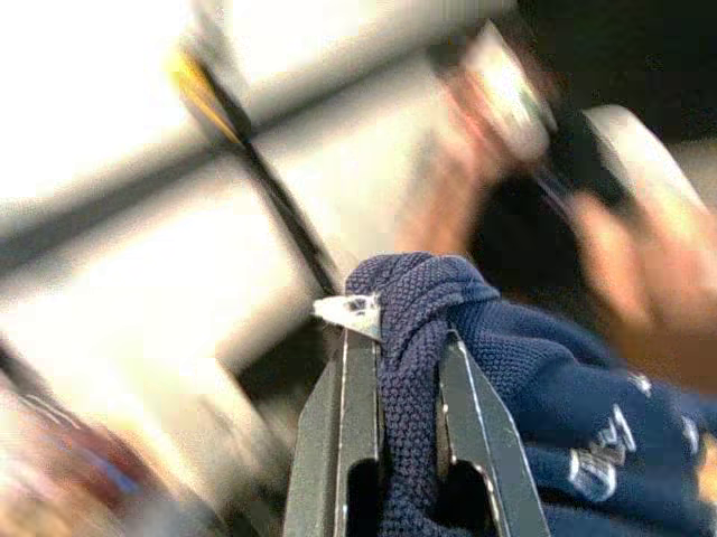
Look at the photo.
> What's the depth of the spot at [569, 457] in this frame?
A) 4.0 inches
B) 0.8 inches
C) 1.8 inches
A
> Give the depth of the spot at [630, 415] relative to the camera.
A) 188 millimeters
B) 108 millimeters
B
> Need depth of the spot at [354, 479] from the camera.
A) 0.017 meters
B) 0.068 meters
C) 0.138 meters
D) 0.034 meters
B
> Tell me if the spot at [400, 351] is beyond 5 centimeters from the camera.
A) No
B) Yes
B
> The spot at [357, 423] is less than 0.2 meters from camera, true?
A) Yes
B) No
A
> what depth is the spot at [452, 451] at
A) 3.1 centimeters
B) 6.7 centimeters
B
